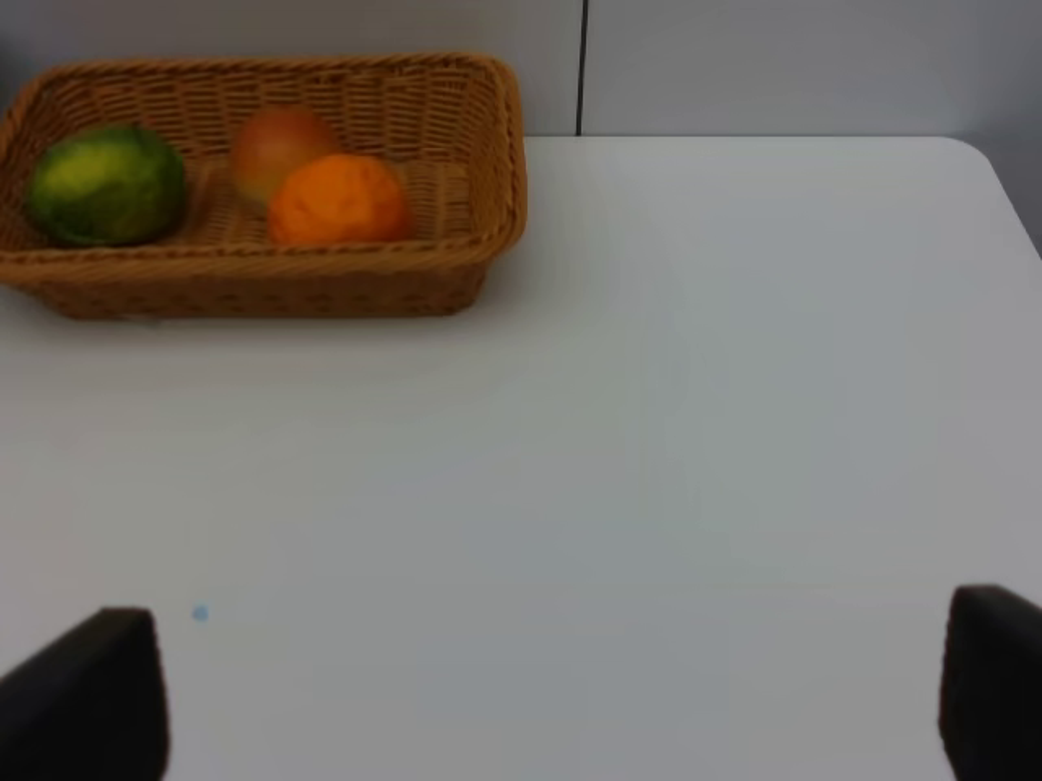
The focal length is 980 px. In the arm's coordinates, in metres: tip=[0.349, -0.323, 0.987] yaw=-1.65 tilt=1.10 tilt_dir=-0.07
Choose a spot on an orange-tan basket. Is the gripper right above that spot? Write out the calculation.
Orange-tan basket: pixel (246, 285)
Spot straight below the gripper: below the picture
Gap right in the picture ≈ -0.150 m
Gap up in the picture ≈ 0.318 m
Picture right, in the arm's axes = (cos(yaw), sin(yaw)) = (cos(-1.65), sin(-1.65)) = (-0.079, -0.997)
Picture up, in the arm's axes = (-sin(yaw), cos(yaw)) = (0.997, -0.079)
Move = gap right × picture right + gap up × picture up = -0.150 × (-0.079, -0.997) + 0.318 × (0.997, -0.079) = (0.329, 0.124) m
Goal = tip + move = (0.349, -0.323) + (0.329, 0.124) = (0.678, -0.199) m
Distance to move = √(0.329² + 0.124²) = 0.352 m
Lined up (within 0.02 m)? 0.352 ≥ 0.02, so no
